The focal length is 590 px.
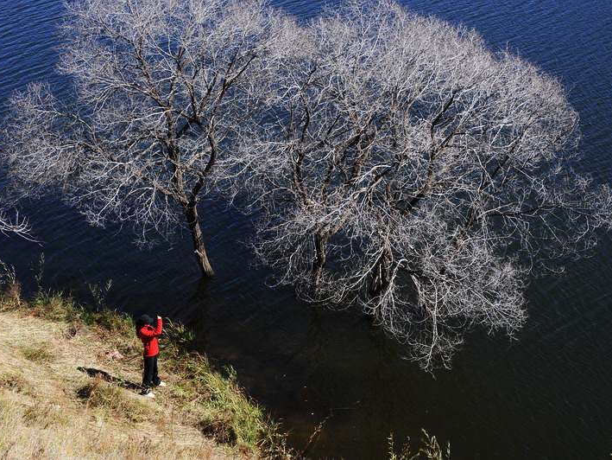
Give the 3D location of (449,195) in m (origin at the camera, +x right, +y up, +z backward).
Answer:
(5.16, 1.23, -21.35)

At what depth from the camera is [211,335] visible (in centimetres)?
1923

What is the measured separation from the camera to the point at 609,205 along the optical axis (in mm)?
19877

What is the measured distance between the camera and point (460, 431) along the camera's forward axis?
16.0 m

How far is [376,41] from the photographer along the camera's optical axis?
59.3ft

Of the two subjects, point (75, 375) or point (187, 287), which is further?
point (187, 287)

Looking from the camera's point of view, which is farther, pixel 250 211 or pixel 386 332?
pixel 250 211

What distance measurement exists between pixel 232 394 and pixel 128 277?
7.60m

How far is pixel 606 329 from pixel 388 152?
8.93 metres

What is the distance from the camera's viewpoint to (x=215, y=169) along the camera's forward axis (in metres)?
19.1

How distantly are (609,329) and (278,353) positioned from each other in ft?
34.5

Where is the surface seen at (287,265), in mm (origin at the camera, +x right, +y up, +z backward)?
(-679, -1277, -21022)

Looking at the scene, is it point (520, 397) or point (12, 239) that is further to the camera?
point (12, 239)

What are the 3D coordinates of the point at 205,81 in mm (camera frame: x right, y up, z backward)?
(-3067, 4494, -17845)

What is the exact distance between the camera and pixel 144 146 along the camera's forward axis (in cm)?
2245

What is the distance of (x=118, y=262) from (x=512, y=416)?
14420mm

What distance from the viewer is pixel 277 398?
16.8 m

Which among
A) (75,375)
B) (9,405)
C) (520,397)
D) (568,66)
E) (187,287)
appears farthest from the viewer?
(568,66)

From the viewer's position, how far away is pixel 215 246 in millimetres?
22572

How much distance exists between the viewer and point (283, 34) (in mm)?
18645

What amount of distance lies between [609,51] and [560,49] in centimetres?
284

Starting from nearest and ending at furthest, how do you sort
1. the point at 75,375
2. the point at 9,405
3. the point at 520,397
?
the point at 9,405 → the point at 75,375 → the point at 520,397

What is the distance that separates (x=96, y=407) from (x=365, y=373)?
804cm
